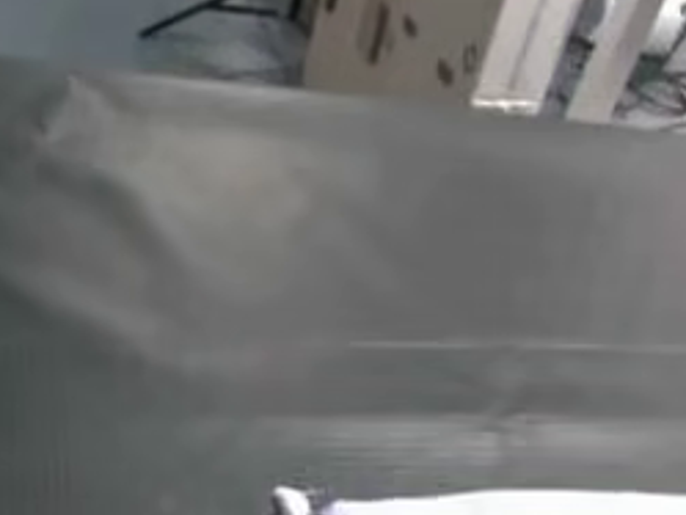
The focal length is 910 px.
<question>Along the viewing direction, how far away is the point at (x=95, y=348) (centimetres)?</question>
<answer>26.2 cm.</answer>
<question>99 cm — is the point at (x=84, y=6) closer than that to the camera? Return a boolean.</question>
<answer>False</answer>
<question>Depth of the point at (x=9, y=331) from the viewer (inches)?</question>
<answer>10.1 in.</answer>
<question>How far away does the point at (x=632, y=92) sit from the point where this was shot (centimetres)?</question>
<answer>270.0 cm.</answer>
